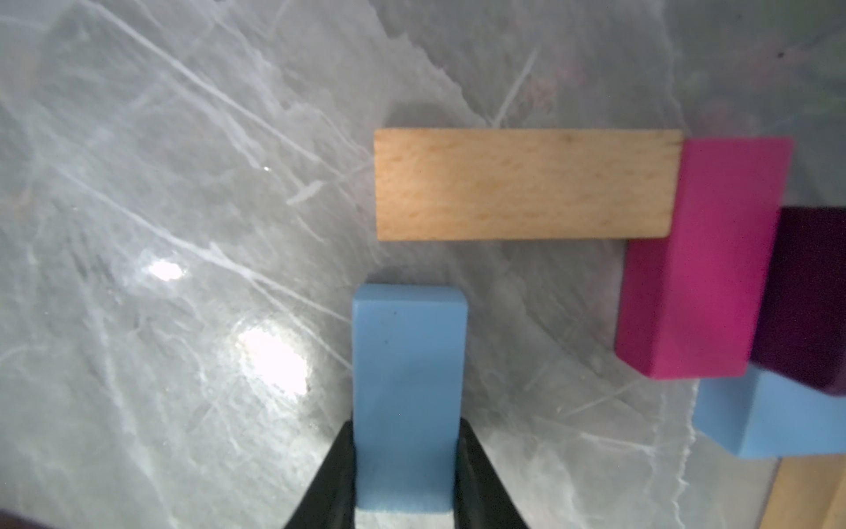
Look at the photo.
**Question:** Along the approach direction, how far is the red block seen at column 694, row 276 past the fingertips?
**Answer:** 0.006 m.

**Question:** is the red block seen at column 694, row 276 left of the jaws
**Answer:** No.

**Question:** Please report the left/right offset of the light blue block seen at column 395, row 437 from the gripper.
**Answer:** 0.004 m left.

**Question:** My hand camera: how far up or down to the red block seen at column 694, row 276 from my aim?
**Answer:** 0.051 m up.

